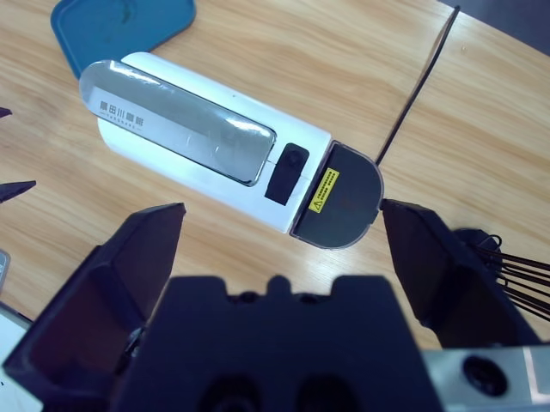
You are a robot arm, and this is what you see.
Question: I'd like to know which is nearer the camera: the white coffee machine near (207, 142) or point (327, 81).
Answer: white coffee machine near (207, 142)

Question: I'd like to know which is nearer the camera: point (50, 231) or point (144, 72).
Answer: point (144, 72)

Question: I'd like to know which is nearer the camera: point (163, 70) or point (38, 166).
Answer: point (163, 70)

Question: how far away is point (50, 231) from the white coffee machine near (207, 142)
Report lengths in cm. Digits only.
Answer: 44.4

Question: What distance is point (302, 102) from the camera at, in cm? Digits only.
Answer: 41.2

